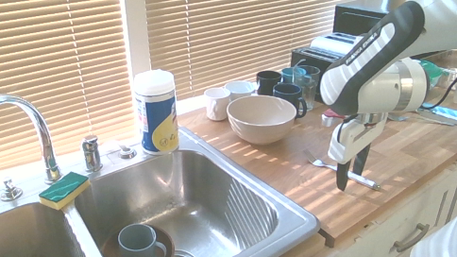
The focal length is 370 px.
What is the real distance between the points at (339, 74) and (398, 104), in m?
0.118
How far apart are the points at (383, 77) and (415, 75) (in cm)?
5.5
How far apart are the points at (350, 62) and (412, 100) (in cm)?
13.8
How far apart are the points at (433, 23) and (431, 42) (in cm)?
2.7
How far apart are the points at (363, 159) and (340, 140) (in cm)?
17.1
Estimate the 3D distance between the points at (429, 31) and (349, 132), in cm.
29.5
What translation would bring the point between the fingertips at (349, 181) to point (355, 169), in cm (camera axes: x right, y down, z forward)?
2.5, -2.4, 2.4
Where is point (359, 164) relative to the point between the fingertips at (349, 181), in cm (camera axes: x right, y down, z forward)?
2.8, -3.7, 1.3
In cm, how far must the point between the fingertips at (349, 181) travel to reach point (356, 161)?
5.3
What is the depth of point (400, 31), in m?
0.507
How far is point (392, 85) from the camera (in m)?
0.630
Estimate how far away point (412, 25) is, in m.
0.493
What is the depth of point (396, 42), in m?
0.516
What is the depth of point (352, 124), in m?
0.757
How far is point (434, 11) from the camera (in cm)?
47.7
